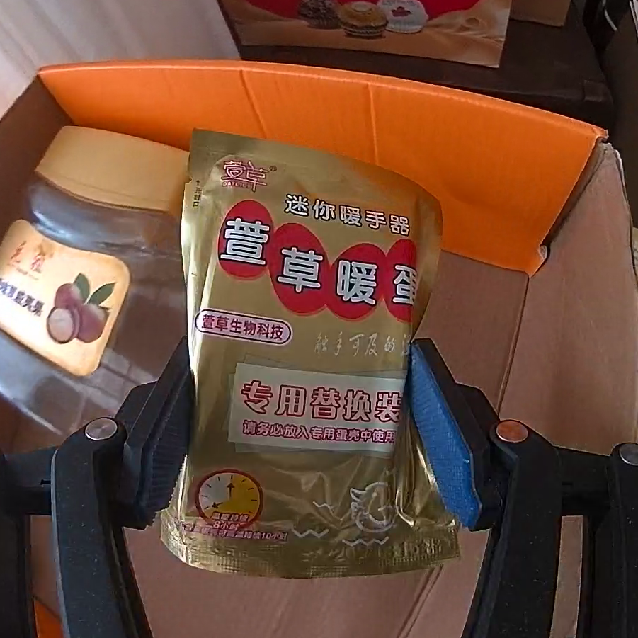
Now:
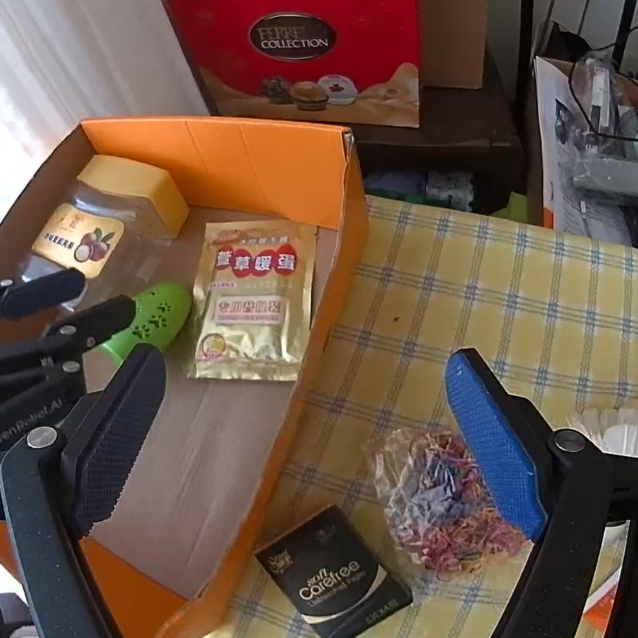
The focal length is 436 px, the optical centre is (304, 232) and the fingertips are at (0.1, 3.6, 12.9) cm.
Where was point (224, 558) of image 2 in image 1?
out of view
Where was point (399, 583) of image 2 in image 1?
out of view
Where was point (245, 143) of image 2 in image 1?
[371, 118]
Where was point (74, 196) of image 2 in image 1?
[34, 207]
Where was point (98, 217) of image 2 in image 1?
[80, 252]
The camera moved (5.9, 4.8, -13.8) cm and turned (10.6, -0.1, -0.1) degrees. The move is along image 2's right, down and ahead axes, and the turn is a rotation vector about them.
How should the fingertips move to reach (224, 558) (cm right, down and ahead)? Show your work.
Match in image 1: out of view, so can't triangulate
Estimated depth ≈ 13.1 cm
Right of the camera ≈ -3.1 cm
Down from the camera ≈ 12.5 cm
Offset = (right, down, depth) − fingertips = (-3.1, 12.5, 13.1) − (0.1, 3.6, 12.9) = (-3.2, 8.9, 0.2) cm
Is that point where the fingertips would close? no
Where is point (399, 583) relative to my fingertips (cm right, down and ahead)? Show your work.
Match in image 1: out of view, so can't triangulate
Estimated depth ≈ 16.5 cm
Right of the camera ≈ 4.8 cm
Down from the camera ≈ 17.8 cm
Offset = (right, down, depth) − fingertips = (4.8, 17.8, 16.5) − (0.1, 3.6, 12.9) = (4.7, 14.2, 3.6) cm
Is that point where the fingertips would close? no
